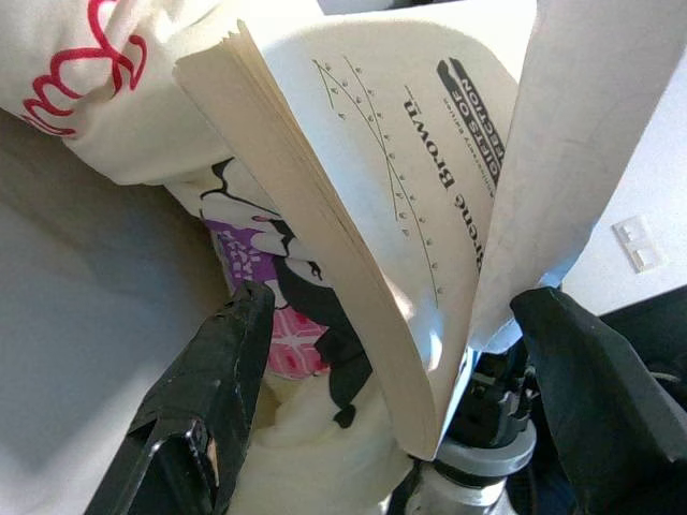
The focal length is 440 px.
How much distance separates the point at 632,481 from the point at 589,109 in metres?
0.07

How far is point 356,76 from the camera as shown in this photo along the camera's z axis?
12.4 cm

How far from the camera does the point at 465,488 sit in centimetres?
25.7

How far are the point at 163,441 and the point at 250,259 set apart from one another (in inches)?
7.62

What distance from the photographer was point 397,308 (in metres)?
0.11

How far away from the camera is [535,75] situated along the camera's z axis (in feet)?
0.28

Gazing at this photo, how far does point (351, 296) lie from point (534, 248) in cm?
4.4

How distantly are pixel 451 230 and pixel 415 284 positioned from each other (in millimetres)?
21

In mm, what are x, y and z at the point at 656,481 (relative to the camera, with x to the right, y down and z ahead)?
(43, 31, 61)

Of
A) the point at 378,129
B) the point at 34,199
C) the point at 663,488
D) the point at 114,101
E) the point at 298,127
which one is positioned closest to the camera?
the point at 663,488

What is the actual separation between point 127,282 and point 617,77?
0.26m

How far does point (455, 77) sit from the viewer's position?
0.477 feet

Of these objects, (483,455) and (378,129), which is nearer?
(378,129)

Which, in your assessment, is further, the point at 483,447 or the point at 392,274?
the point at 483,447

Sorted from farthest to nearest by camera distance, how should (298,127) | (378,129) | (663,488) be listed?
(378,129) → (298,127) → (663,488)

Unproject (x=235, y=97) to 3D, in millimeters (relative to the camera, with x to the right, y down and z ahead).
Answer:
(-24, -35, 96)

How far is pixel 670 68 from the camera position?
0.258ft

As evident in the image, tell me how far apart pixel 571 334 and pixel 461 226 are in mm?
49

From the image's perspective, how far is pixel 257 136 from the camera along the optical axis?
9.9 cm

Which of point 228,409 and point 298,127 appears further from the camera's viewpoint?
point 298,127

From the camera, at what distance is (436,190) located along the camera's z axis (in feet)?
0.41

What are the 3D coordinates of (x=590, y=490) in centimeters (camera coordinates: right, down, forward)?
(4.0, 3.9, 7.2)

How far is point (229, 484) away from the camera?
2.83 inches
